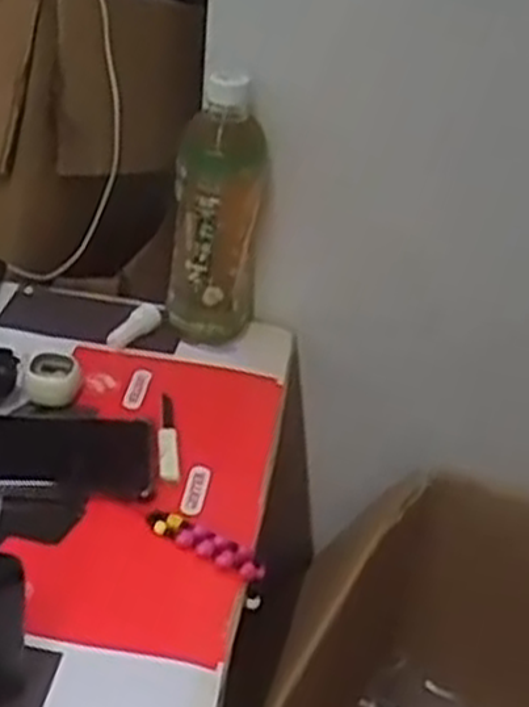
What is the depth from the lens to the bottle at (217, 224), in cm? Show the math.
Opposite edges: (229, 71), (209, 344)
Actual span across the view ≈ 20.4 cm
Apparent span = √((229 - 209)² + (344 - 71)²) = 274 px
Focal length ≈ 1020 px
Distance from the camera = focal length × actual span / apparent span = 1020 × 20.4 / 274 = 75.9 cm
